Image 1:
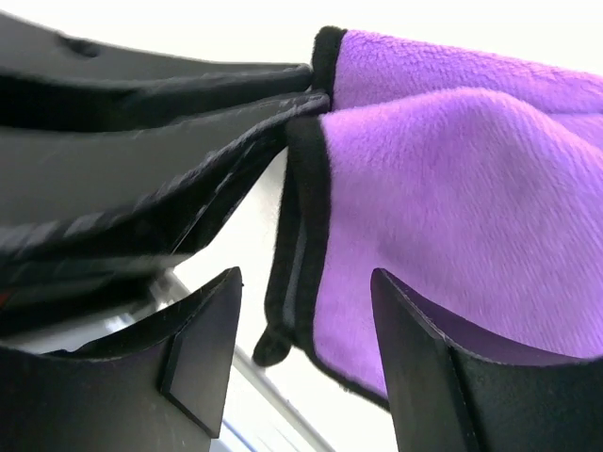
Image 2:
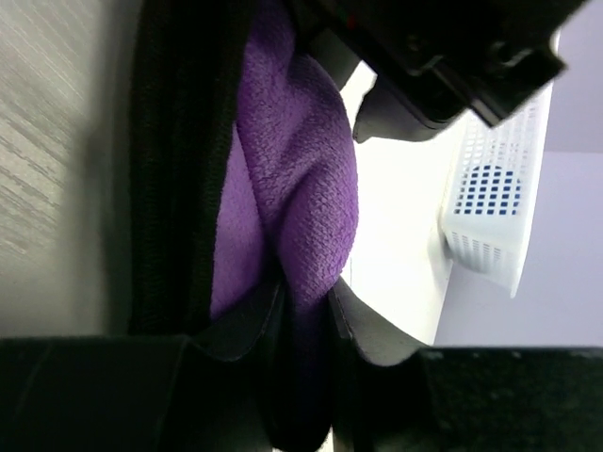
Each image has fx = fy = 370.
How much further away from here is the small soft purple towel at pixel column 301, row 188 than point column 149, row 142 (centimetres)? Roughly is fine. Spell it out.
Two centimetres.
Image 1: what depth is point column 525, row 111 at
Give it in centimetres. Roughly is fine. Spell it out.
Eleven centimetres.
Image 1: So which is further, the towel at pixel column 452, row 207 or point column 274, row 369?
Point column 274, row 369.
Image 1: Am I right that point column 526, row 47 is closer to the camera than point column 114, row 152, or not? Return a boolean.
False
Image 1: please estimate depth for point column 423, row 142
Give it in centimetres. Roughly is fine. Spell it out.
Twelve centimetres.
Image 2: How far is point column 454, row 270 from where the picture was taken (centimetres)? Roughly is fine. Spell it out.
Seventy-three centimetres.
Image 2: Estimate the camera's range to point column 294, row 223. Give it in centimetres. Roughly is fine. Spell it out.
Eleven centimetres.
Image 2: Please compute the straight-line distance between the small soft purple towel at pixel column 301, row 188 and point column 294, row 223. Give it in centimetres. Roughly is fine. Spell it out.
One centimetre.
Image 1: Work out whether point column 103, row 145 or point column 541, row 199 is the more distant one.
Point column 541, row 199.
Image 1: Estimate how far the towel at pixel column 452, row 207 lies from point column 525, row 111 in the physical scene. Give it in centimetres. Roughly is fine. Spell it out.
Four centimetres.
